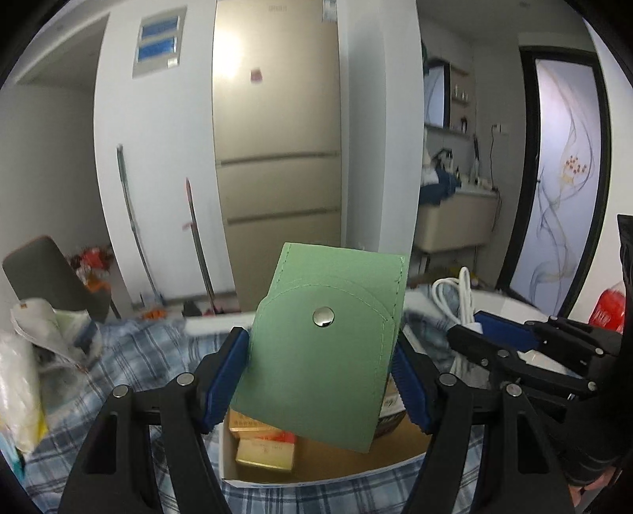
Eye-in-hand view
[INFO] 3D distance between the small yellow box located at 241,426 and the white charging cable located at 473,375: 20.7cm.
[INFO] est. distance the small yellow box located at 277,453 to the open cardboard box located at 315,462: 4.5cm.
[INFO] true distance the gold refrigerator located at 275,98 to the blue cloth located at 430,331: 93.6cm.
